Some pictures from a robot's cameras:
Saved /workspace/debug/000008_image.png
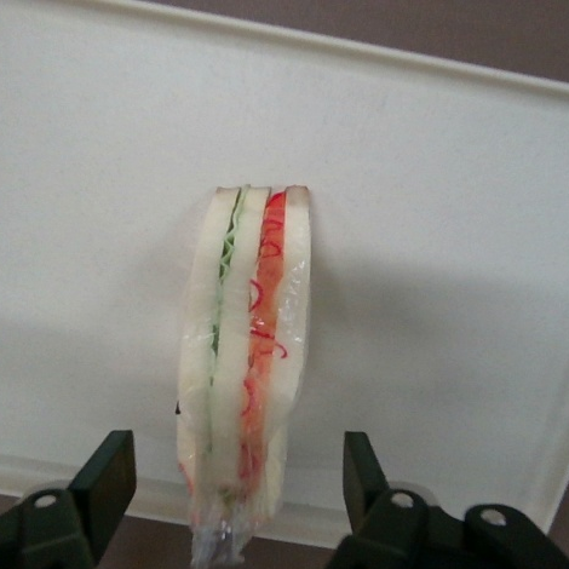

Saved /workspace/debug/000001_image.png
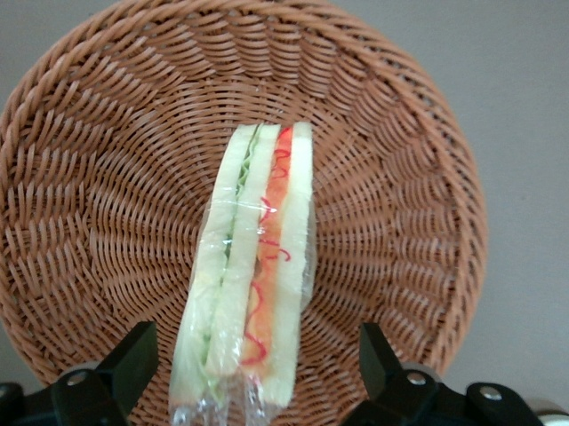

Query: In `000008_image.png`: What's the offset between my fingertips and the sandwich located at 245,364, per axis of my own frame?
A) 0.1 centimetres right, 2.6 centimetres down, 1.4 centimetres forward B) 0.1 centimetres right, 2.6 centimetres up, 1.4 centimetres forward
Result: B
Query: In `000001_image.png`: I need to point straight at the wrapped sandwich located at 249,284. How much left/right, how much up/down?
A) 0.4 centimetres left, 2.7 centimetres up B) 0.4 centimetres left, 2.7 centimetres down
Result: A
